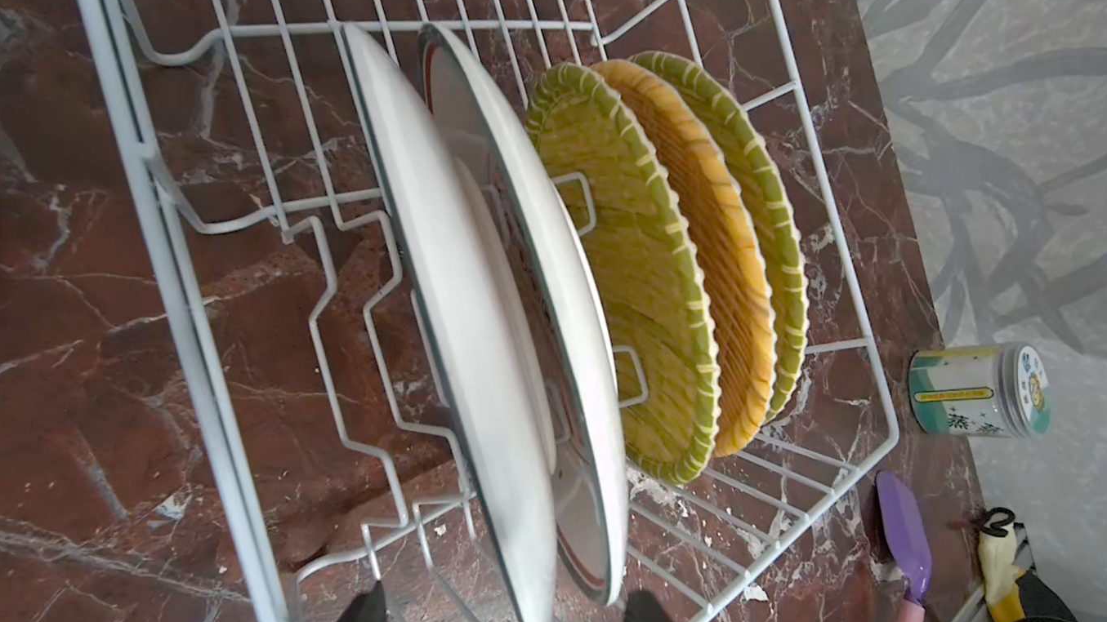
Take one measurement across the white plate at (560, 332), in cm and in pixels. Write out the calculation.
Real span ~ 13.7 cm
Opposite edges: (470, 52), (623, 573)
Span in the image = sqrt((623 - 470)**2 + (573 - 52)**2) = 543 px
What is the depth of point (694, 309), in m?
0.170
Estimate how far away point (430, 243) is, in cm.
10.8
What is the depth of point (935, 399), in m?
0.544
